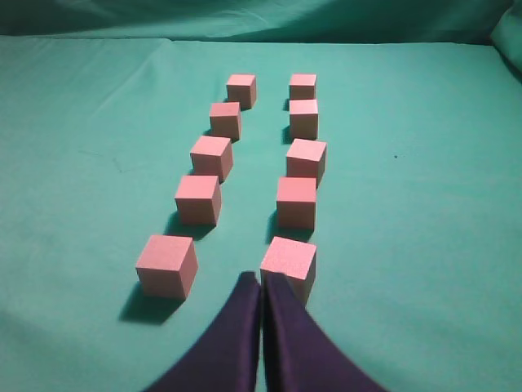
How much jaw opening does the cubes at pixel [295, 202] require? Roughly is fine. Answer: around 3 centimetres
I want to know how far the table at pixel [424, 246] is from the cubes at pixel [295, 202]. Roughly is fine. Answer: around 10 centimetres
